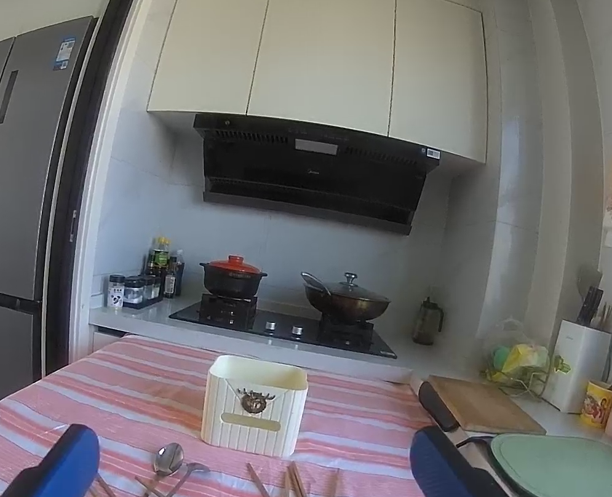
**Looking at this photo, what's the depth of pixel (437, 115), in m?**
1.285m

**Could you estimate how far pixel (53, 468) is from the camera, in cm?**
6.8cm

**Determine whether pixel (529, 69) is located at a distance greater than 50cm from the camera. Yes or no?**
yes

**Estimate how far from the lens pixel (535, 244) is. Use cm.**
115.7cm

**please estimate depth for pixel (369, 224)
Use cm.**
161.5cm

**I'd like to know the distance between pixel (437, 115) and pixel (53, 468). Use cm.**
144.9cm

